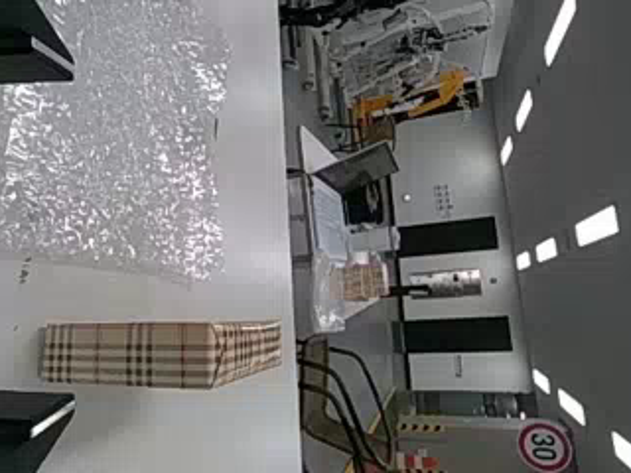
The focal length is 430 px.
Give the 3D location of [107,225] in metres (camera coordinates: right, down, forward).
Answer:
(-0.139, -0.007, 0.276)

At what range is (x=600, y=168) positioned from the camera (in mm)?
4765

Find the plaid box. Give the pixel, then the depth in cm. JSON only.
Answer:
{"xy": [131, 355], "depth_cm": 20.7}

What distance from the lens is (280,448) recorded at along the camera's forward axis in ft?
1.80

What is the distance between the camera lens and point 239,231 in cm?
50.6

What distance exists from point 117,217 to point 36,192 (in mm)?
64

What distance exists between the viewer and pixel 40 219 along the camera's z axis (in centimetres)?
22.8

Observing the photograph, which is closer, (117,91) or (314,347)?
(117,91)

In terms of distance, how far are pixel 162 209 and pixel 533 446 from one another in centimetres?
498.5

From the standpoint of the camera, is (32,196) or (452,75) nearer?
(32,196)

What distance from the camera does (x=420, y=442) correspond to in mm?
7638

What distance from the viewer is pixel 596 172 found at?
15.921 feet

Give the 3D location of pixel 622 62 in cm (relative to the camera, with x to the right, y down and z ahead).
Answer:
(270.8, -155.4, 400.4)

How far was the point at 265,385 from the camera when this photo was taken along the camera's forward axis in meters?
0.52

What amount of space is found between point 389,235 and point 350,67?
4.34m

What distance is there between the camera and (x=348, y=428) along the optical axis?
167.4 centimetres

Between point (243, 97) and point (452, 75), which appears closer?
point (243, 97)

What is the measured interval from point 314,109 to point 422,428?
602.8 cm
